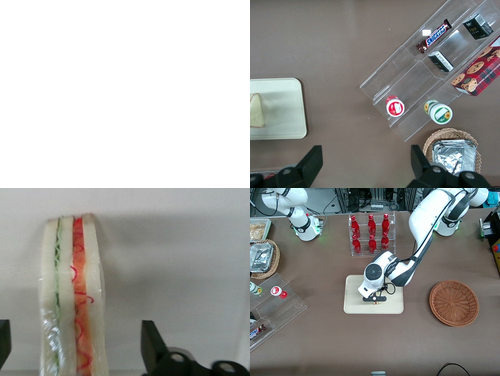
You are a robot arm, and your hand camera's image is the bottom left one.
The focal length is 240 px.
(1) how far forward along the approach axis is the sandwich at pixel [75, 294] relative to the finger tips
In inches, please.
Solution: The sandwich at pixel [75, 294] is 0.8 in ahead.
(2) how much to nudge the hand left or right for the cream tray at pixel [192, 239]
In inches, please.
Solution: Around 4.5 in to the right.
(3) The sandwich at pixel [75, 294]: lateral and vertical shift needed to align the TCP? In inches, please.
Solution: Just 0.1 in to the left and 0.5 in up.
(4) How far past the fingertips, in the pointing direction, is the cream tray at pixel [192, 239]? In inches, please.
Solution: Something like 3.6 in.
(5) Using the camera on the wrist, should the hand be nudged up or down to point right at the cream tray at pixel [192, 239]?
Solution: Up, toward the cream tray at pixel [192, 239].
